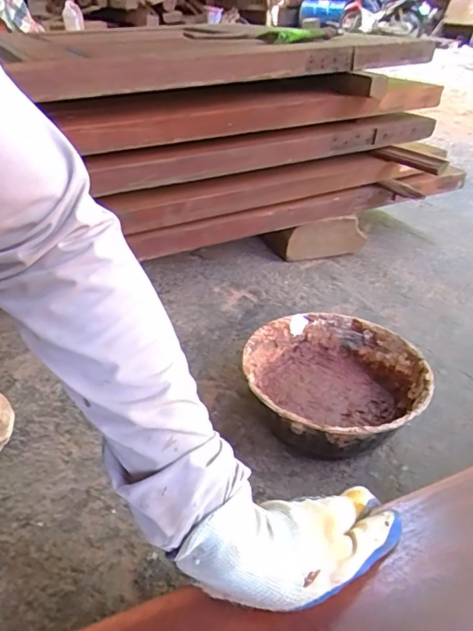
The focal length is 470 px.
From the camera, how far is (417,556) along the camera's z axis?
0.314 m

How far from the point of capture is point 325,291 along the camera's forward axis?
0.833 metres

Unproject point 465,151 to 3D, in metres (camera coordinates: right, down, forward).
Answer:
(0.865, -0.619, 1.787)

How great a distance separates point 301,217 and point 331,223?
0.234 ft

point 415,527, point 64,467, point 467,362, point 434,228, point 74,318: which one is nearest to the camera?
point 74,318

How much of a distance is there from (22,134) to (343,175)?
75.2 centimetres

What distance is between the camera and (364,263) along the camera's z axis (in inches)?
36.97

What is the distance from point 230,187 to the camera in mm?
782

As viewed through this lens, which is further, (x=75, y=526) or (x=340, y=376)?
(x=340, y=376)

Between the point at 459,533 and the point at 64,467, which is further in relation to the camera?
the point at 64,467

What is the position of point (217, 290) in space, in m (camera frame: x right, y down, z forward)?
(-0.033, -0.043, 0.822)

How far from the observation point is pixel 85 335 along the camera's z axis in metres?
0.260

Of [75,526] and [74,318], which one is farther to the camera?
[75,526]

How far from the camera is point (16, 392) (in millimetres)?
593

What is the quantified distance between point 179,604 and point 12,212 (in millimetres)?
243

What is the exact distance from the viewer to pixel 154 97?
716 millimetres

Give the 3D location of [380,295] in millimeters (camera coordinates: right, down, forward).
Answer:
(255, -35, 838)

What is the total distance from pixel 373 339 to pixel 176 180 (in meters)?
0.376

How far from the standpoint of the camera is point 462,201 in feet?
4.360

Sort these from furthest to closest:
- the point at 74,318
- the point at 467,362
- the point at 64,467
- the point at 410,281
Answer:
the point at 410,281
the point at 467,362
the point at 64,467
the point at 74,318

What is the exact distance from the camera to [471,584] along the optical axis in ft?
0.980

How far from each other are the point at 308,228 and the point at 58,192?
2.229ft

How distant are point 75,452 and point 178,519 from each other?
11.67 inches
